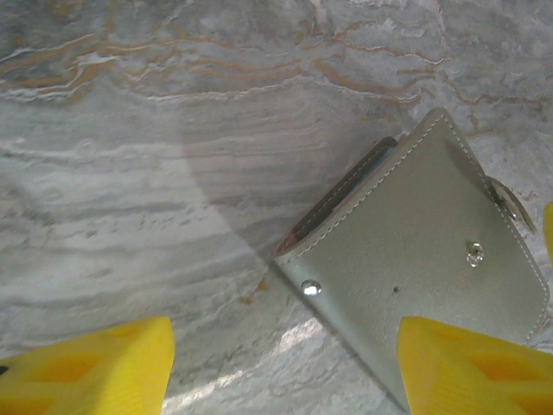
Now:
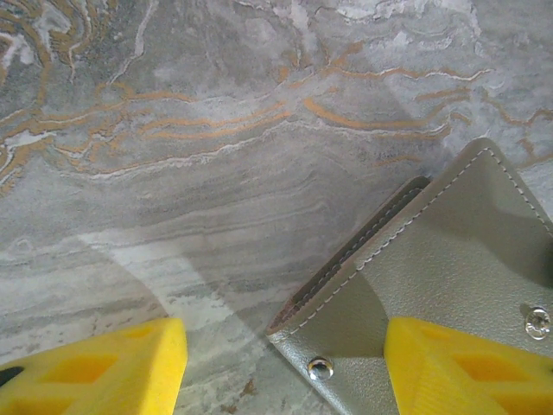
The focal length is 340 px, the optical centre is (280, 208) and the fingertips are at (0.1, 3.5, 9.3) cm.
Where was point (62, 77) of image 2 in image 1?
[127, 12]
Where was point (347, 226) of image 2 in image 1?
[343, 163]
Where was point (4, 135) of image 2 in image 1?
[77, 53]
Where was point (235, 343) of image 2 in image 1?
[253, 247]
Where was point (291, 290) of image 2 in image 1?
[298, 210]
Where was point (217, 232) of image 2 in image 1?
[244, 155]
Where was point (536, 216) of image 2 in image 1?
[475, 171]
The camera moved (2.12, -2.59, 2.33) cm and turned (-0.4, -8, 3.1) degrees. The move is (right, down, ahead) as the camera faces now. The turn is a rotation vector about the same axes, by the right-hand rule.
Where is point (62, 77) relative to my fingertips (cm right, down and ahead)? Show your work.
In image 1: (127, 12)
Lens distortion: small
Corrected for the turn = (127, 12) rotated by (0.4, 8, -3.1) degrees = (171, 26)
Parallax in x = 171 − 62 = 109 px
Pixels from centre = 171 − 280 = -109 px
Depth = (focal length × move right − pixels from centre × move ahead) / parallax = (340 × 2.12 − (-109) × 2.33) / 109 = (720.8 − (-253.97)) / 109 = 974.77 / 109 = 8.9 cm
Right of the camera = (x − centre x) × depth / focal length = (62 − 280) × 8.9 / 340 = -5.7 cm
Down from the camera = (y − centre y) × depth / focal length = (77 − 208) × 8.9 / 340 = -3.4 cm
Offset = (right, down, depth) − fingertips = (-5.7, -3.4, 8.9) − (0.1, 3.5, 9.3) = (-5.8, -6.9, -0.4) cm
Is that point where the fingertips would close? no
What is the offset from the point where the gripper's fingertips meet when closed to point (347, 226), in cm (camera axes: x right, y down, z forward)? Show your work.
In image 1: (343, 163)
Lens distortion: small
Corrected for the turn = (343, 163) rotated by (0.4, 8, -3.1) degrees = (391, 154)
Parallax in y = 154 − 226 = -72 px
Pixels from centre = 154 − 208 = -54 px
Depth = (focal length × move down − pixels from centre × move ahead) / parallax = (340 × (-2.59) − (-54) × 2.33) / (-72) = (-880.6 − (-125.82)) / (-72) = -754.78 / (-72) = 10.5 cm
Right of the camera = (x − centre x) × depth / focal length = (347 − 280) × 10.5 / 340 = 2.1 cm
Down from the camera = (y − centre y) × depth / focal length = (226 − 208) × 10.5 / 340 = 0.6 cm
Offset = (right, down, depth) − fingertips = (2.1, 0.6, 10.5) − (0.1, 3.5, 9.3) = (2.0, -2.9, 1.2) cm
Is that point where the fingertips would close? no
